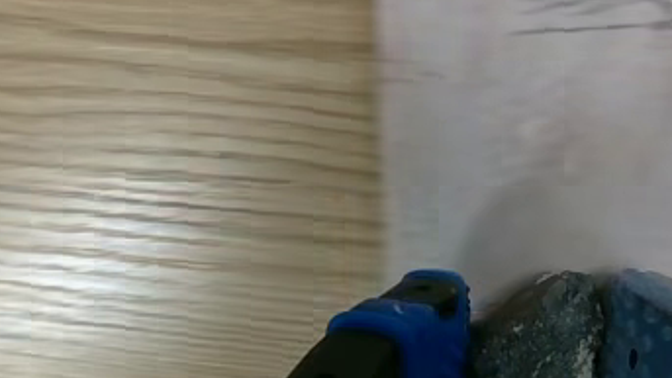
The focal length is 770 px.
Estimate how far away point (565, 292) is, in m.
0.120
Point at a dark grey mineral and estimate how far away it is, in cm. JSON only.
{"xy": [537, 347], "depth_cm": 12.6}
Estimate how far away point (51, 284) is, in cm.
14.3
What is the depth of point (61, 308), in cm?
14.6
